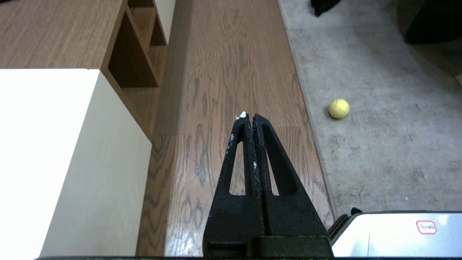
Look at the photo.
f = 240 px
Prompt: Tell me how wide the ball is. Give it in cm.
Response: about 6.4 cm

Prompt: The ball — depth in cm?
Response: about 76.6 cm

